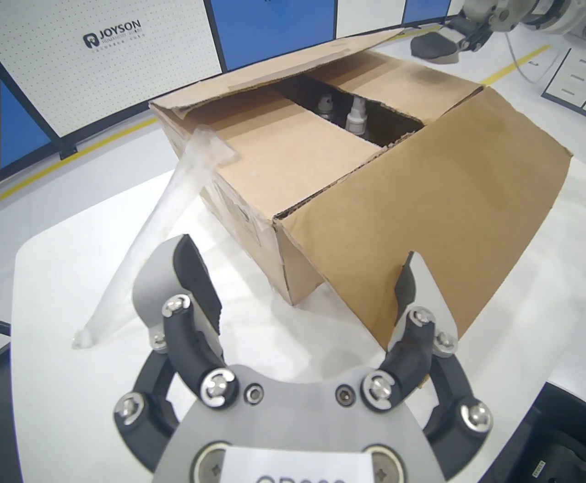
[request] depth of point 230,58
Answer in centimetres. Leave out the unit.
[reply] 200.2
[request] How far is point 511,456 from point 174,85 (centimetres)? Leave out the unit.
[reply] 264.8
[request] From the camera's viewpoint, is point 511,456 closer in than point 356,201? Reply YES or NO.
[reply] NO
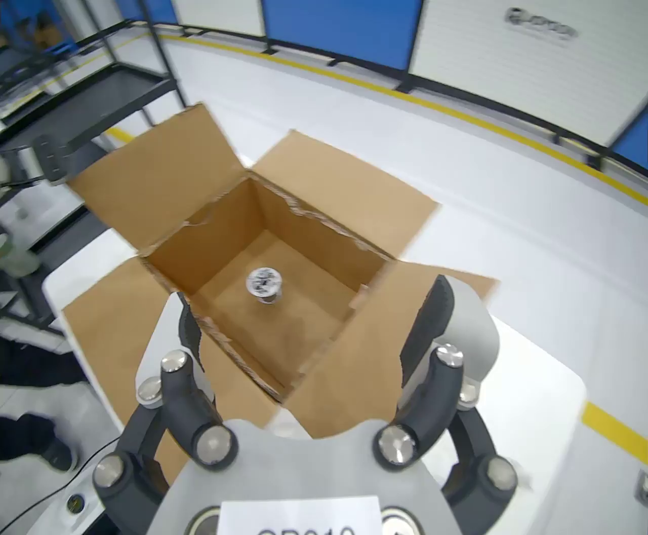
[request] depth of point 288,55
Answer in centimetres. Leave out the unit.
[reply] 247.5
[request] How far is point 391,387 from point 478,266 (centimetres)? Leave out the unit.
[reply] 122.5
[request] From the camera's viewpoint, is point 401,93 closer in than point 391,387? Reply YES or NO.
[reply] NO
